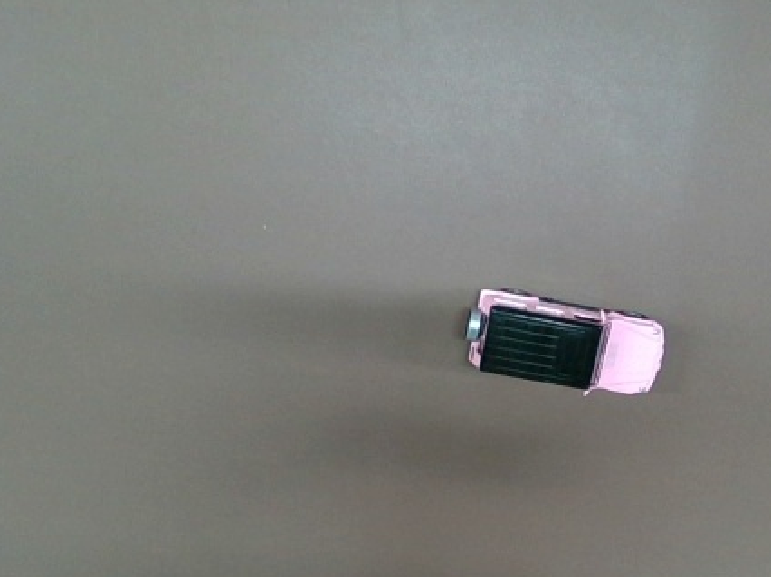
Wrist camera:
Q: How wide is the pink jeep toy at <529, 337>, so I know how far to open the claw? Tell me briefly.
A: To grasp the pink jeep toy at <529, 337>, the gripper must open about 1.9 inches.
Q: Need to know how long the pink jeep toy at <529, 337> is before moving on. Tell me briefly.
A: Tip to tip, the pink jeep toy at <529, 337> measures about 4.9 inches.
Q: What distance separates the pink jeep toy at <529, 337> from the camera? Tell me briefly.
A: The estimated depth of the pink jeep toy at <529, 337> from the camera is 16.8 inches.
